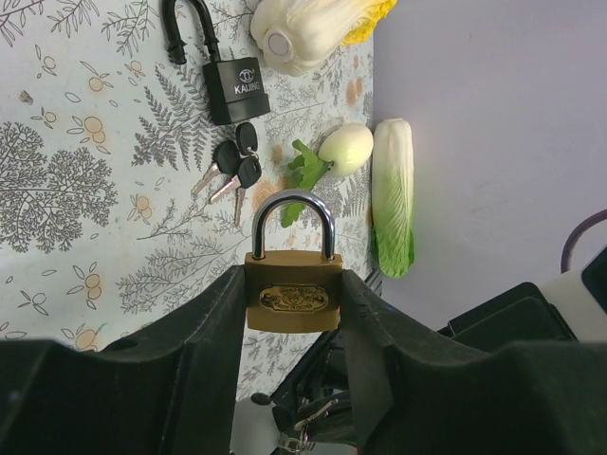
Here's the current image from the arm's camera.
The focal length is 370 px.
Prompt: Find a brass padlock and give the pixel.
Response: x=292, y=295

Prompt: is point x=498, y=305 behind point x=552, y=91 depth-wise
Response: No

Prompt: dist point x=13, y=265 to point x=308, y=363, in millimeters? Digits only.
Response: 415

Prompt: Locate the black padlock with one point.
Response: x=232, y=85

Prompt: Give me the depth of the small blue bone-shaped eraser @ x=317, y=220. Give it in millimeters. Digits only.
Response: Not in this picture

